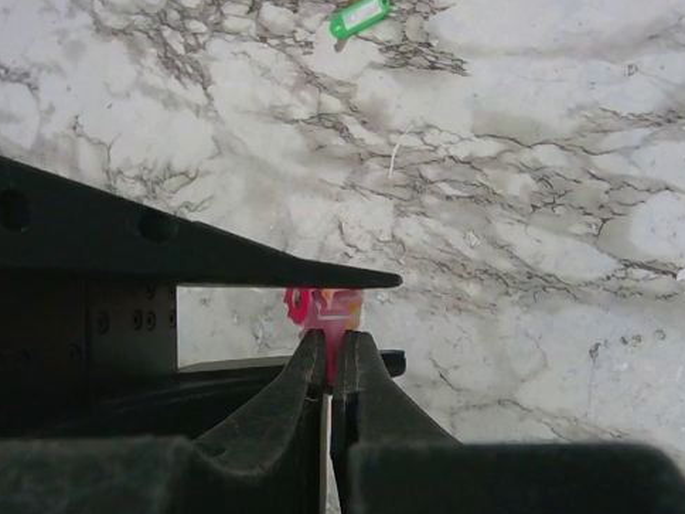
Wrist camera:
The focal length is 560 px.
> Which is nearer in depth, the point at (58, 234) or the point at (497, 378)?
The point at (58, 234)
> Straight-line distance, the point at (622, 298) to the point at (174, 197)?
12.8 inches
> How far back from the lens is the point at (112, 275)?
5.0 inches
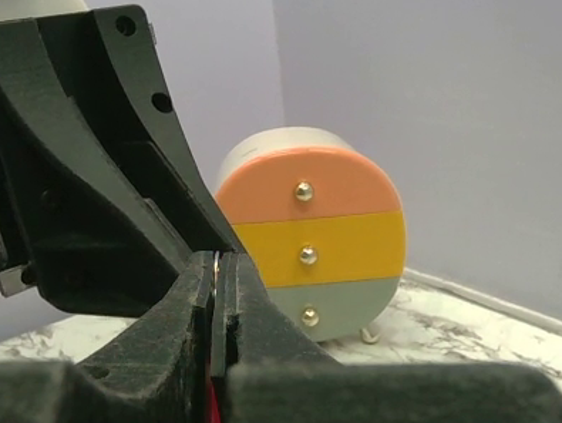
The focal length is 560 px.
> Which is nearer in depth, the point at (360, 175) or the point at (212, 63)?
The point at (360, 175)
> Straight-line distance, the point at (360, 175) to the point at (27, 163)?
18.6 inches
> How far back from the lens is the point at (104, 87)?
7.6 inches
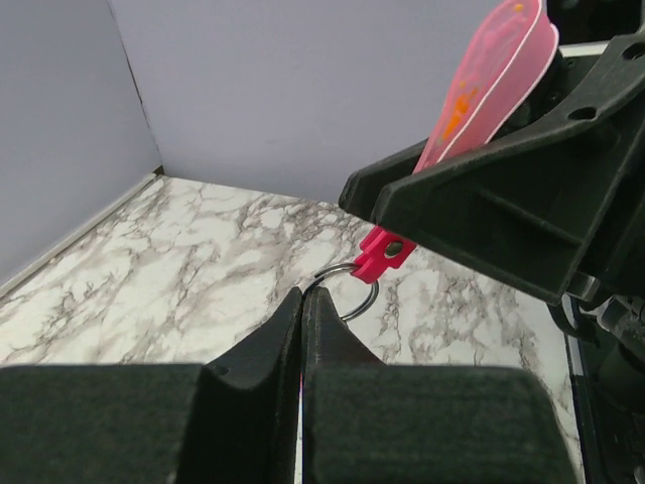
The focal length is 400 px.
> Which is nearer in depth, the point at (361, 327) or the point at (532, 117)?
The point at (532, 117)
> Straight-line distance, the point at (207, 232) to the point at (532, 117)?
21.7 inches
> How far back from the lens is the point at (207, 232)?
25.1 inches
